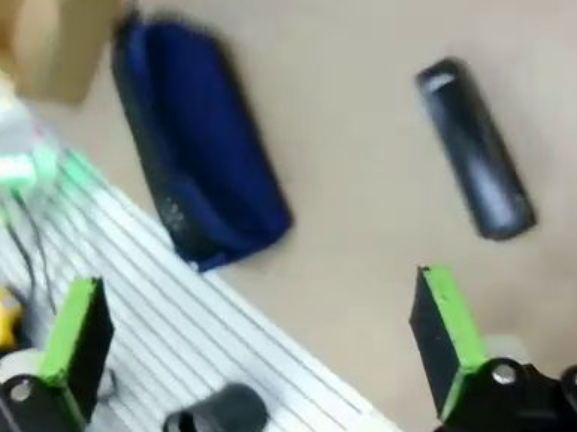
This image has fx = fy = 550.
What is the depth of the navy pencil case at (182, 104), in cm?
42.8
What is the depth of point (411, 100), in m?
0.365
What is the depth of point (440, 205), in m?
0.350
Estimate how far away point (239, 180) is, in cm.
40.7
